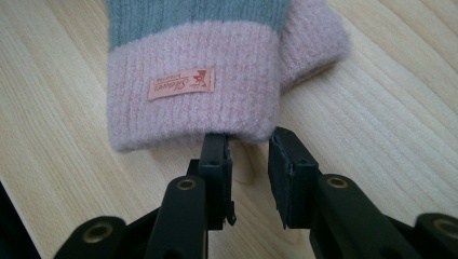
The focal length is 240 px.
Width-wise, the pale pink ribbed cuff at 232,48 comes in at 0.083 metres.
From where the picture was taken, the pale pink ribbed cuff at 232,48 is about 0.109 metres away.
